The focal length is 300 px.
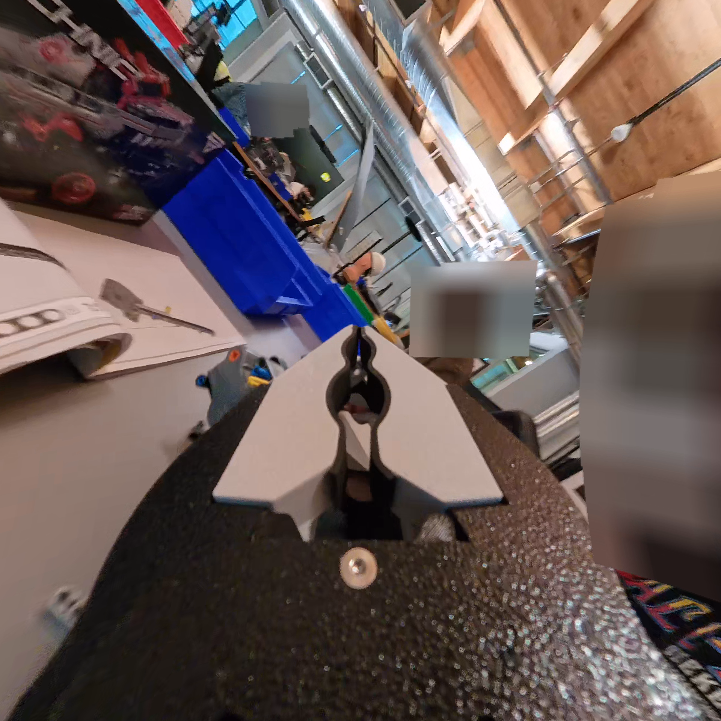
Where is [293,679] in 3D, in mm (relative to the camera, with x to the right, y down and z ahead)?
(-9, 41, 39)

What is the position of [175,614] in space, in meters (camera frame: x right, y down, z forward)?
(-0.027, 0.037, 0.045)

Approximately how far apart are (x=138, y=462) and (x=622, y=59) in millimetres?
3798

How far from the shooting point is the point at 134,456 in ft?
0.551

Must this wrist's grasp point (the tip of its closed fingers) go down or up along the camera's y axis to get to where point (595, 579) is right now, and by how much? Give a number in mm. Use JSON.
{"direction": "down", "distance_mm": 52}

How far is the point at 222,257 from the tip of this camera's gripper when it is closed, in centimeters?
33.1

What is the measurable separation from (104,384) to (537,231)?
13.451 ft

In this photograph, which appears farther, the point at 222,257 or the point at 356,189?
the point at 356,189

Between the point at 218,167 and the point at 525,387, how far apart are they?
14.242 feet

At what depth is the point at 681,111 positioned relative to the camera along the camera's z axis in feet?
7.132

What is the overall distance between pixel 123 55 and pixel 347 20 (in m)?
7.196

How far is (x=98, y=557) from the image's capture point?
129 millimetres

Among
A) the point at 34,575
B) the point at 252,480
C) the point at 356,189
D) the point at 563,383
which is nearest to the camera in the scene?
the point at 252,480

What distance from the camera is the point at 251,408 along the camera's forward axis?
0.286ft

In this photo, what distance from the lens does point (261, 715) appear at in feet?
0.120

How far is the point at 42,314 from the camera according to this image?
0.421 ft

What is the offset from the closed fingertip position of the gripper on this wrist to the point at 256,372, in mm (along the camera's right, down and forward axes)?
(-60, 21, 20)

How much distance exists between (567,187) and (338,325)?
3994 mm

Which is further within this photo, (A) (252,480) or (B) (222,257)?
(B) (222,257)

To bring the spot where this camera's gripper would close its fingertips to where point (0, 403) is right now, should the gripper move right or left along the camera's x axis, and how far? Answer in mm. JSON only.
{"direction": "left", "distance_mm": 157}

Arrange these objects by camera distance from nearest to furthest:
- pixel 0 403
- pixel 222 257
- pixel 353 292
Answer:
pixel 0 403
pixel 222 257
pixel 353 292

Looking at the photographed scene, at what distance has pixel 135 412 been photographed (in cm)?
18.5

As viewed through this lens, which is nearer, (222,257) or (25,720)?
(25,720)

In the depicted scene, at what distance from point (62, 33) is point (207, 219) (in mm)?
255

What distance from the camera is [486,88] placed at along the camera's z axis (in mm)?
3517

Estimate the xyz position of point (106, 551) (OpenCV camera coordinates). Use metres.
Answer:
(-0.111, 0.083, 0.132)

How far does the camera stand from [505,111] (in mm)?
3539
